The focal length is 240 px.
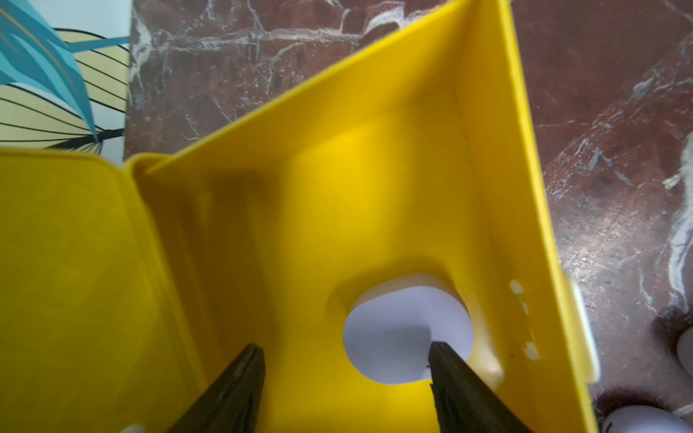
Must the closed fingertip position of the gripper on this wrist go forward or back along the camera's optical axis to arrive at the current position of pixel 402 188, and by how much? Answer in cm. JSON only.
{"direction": "forward", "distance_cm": 2.4}

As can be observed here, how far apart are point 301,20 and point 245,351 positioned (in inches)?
9.43

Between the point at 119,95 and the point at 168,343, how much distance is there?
1.293ft

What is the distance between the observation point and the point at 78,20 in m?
0.274

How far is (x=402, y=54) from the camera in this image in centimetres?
7.1

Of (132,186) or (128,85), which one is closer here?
(132,186)

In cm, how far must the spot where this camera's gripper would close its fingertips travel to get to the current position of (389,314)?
2.3

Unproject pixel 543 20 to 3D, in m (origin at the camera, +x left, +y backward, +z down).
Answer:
(-0.126, -0.155, -0.116)

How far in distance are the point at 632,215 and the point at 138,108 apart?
1.579 feet

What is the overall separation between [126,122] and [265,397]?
35.7cm

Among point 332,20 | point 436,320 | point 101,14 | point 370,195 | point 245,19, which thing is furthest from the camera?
point 101,14

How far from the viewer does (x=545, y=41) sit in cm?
15.6

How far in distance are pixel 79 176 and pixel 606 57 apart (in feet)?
0.860

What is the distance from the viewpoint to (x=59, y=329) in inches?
2.50

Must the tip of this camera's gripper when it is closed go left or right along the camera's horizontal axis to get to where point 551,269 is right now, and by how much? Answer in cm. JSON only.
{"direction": "right", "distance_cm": 4.5}

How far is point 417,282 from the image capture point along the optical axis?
0.345 feet

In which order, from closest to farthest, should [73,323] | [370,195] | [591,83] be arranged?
[73,323] → [370,195] → [591,83]

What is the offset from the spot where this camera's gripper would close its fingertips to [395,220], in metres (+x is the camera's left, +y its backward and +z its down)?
(-0.025, -0.026, -0.048)

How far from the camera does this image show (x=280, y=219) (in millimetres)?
141

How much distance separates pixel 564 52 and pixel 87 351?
0.263m

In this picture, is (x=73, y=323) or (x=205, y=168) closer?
(x=73, y=323)

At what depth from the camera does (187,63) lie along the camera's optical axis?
262mm

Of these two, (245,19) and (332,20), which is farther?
(245,19)

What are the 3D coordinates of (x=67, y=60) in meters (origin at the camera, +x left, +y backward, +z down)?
(0.319, -0.277, -0.166)

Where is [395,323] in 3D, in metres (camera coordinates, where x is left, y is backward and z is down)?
(-0.021, -0.105, 0.044)

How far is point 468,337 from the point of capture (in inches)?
3.88

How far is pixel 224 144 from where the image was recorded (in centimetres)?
9.2
